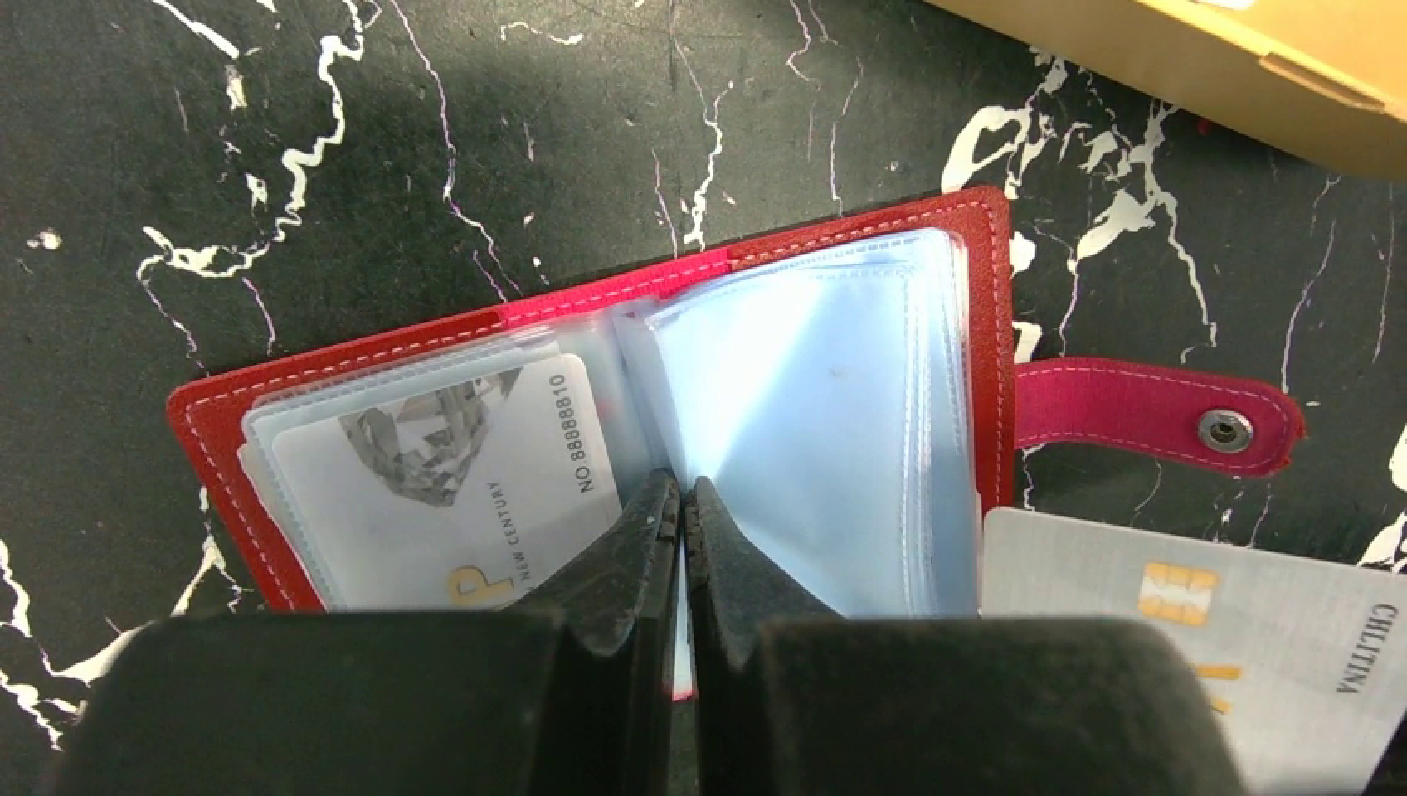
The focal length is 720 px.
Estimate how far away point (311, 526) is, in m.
0.126
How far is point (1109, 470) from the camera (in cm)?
18.1
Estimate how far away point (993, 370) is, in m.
0.157
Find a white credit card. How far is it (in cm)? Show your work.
Position in the image: (447, 485)
Edge pixels: (286, 532), (608, 458)
Span in the image = sqrt((608 - 286)**2 + (532 - 458)**2) = 330 px
True span ~ 5.8 cm
Depth = focal length * true span / span in the image = 720 * 5.8 / 330 = 12.7 cm
